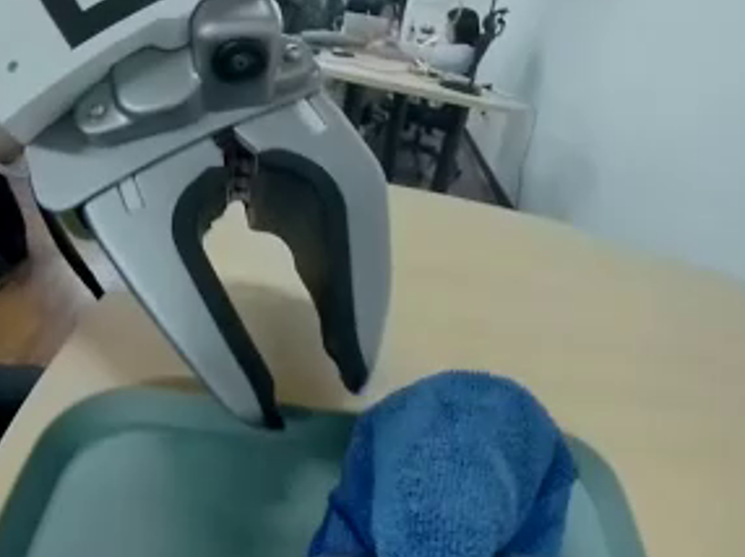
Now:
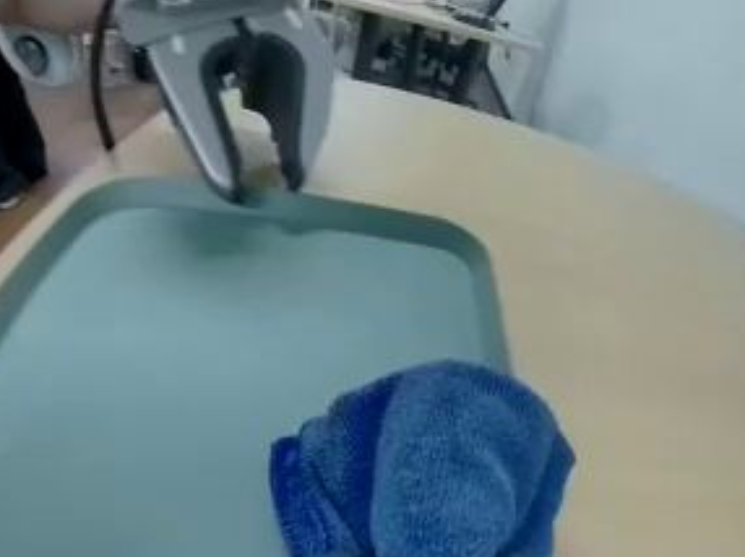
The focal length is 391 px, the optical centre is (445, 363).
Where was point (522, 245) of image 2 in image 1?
[624, 414]
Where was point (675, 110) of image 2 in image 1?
[668, 165]
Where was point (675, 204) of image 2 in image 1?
[721, 295]
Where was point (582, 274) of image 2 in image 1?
[689, 439]
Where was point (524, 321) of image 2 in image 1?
[662, 538]
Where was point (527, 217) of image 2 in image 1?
[614, 365]
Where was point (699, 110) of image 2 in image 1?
[693, 164]
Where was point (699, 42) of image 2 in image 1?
[685, 95]
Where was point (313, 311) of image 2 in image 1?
out of view
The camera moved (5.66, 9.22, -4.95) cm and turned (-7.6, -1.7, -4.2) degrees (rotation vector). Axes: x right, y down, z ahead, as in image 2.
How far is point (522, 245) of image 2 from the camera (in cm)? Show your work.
Match in image 1: (624, 414)
Lens distortion: too large to triangulate
Depth ≈ 26.7 cm
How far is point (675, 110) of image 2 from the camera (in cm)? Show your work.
Match in image 1: (668, 165)
Lens distortion: too large to triangulate
Depth ≈ 99.3 cm
